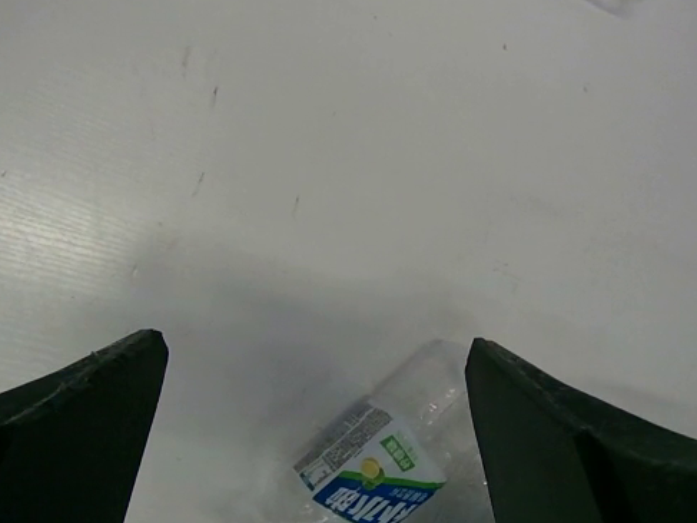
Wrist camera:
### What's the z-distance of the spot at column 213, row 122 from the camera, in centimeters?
35.3 cm

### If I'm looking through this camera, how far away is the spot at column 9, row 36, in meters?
0.314 m

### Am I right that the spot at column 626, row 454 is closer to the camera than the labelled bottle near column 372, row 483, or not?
Yes

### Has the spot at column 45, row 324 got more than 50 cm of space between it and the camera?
No

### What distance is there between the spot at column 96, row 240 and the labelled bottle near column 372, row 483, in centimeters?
21.6 cm

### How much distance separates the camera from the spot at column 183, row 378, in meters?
0.345 m

